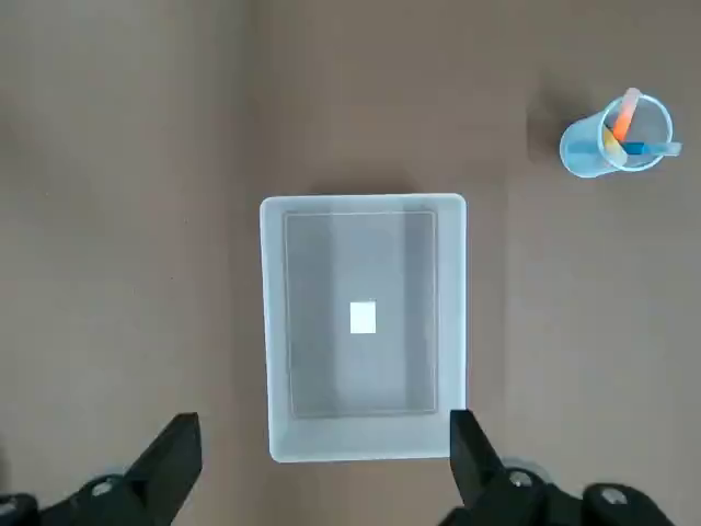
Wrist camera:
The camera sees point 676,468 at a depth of sixty-three centimetres.
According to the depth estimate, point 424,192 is fifty-nine centimetres from the camera.
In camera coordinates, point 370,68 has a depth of fifty-seven centimetres.
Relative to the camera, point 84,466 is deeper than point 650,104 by eleven centimetres.
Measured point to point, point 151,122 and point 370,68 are thirty-one centimetres apart.
